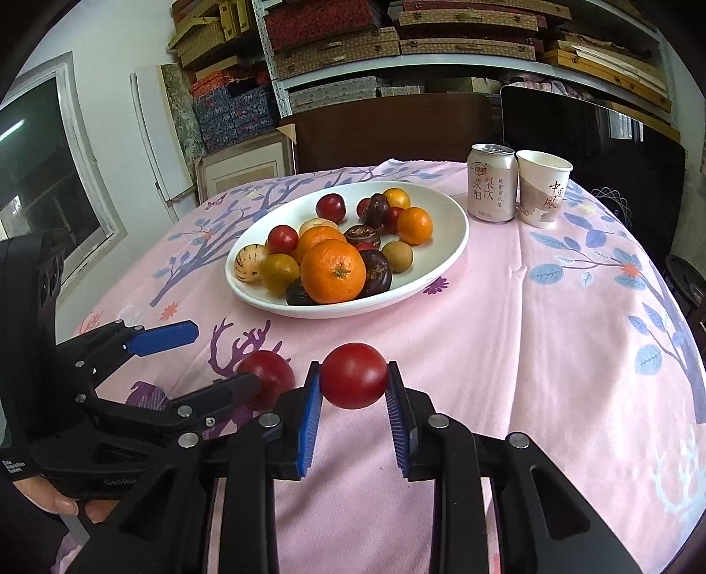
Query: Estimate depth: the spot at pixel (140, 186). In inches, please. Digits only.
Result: 37.7
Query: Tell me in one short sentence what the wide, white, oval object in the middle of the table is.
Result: It is a plate holding assorted fruit.
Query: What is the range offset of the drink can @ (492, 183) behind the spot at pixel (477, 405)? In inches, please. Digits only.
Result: 4.4
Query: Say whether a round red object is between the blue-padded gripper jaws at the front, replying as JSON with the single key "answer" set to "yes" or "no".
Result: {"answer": "yes"}
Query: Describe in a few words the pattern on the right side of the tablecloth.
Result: Blue leafy branches on pink
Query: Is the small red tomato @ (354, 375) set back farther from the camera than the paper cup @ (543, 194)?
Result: No
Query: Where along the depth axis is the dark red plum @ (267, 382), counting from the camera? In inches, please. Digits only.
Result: 6.0
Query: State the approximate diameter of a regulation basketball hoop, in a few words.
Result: About 18 inches (46 cm)
